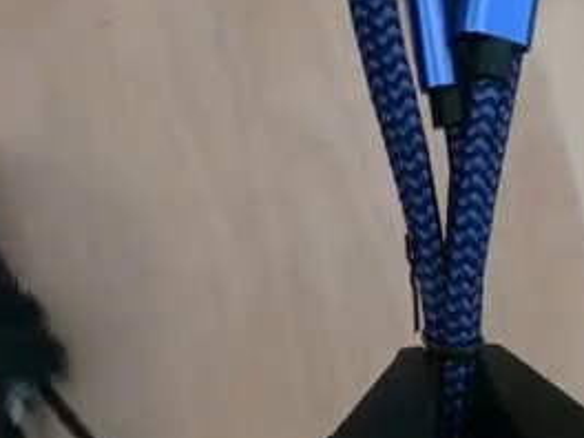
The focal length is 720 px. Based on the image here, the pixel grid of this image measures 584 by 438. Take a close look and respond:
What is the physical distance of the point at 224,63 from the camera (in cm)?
24.4

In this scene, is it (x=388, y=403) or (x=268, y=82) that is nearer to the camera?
(x=388, y=403)

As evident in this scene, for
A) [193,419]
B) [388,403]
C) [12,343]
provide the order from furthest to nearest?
1. [193,419]
2. [12,343]
3. [388,403]

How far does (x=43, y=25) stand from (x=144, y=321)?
104 millimetres

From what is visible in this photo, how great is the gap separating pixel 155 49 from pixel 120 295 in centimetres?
8.2

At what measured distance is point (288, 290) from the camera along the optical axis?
234 mm

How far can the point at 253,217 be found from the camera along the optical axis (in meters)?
0.238

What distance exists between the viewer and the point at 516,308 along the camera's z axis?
0.228 m

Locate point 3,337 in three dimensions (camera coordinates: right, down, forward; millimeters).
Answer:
(-80, 34, 209)

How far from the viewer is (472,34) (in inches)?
3.72

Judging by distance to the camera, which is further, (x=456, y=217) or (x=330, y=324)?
(x=330, y=324)

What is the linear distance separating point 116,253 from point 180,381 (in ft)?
0.152

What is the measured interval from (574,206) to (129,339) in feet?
0.498

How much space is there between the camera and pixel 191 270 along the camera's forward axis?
9.34 inches

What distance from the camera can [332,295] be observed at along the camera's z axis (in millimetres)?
233

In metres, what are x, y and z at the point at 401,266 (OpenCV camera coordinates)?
(0.036, 0.016, 0.232)

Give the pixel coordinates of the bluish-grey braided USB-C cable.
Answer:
(476,167)

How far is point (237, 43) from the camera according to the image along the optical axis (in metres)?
0.244
